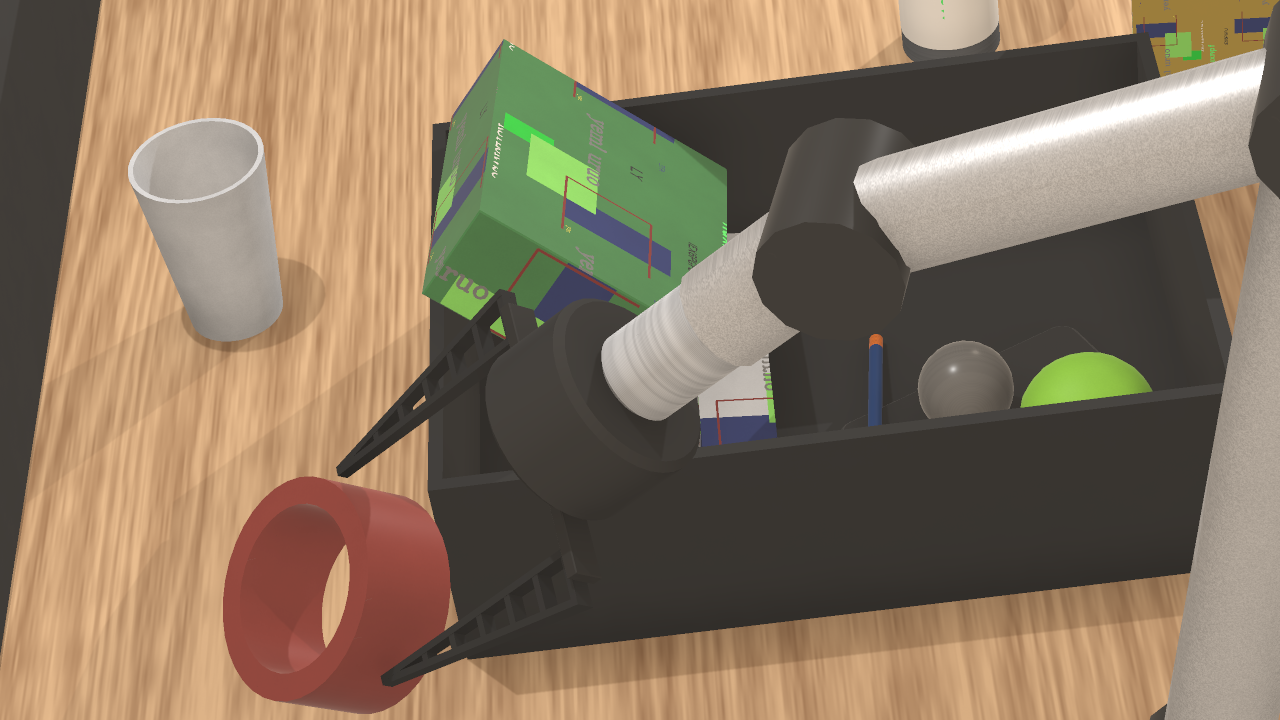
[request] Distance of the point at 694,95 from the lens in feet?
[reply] 6 feet
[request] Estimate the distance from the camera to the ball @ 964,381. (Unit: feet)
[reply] 6 feet
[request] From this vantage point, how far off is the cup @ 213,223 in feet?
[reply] 6 feet
